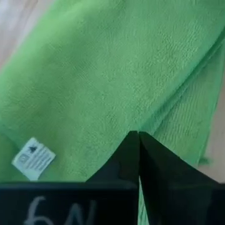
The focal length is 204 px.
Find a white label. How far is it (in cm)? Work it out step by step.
Pixel: (33, 155)
Opposite edges: (22, 173), (44, 145)
Span in the image = √((44 - 22)² + (173 - 145)²) = 36 px
True span ≈ 2.3 cm
Depth = focal length × true span / span in the image = 204 × 2.3 / 36 = 13.0 cm
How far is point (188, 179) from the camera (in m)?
0.06
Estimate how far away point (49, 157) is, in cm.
13.8
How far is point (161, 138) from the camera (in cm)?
13.3
